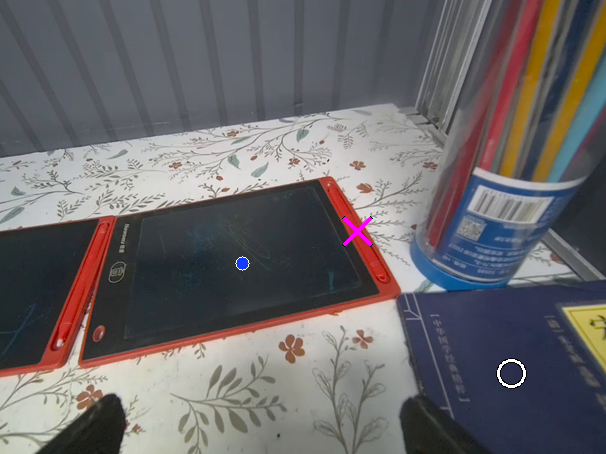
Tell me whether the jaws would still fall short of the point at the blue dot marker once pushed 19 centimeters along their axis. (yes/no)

no

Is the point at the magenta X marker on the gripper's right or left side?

right

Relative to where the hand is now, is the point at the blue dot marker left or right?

left

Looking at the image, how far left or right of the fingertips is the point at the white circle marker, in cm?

12.8 centimeters right

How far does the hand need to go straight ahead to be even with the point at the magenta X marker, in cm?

15.7 centimeters

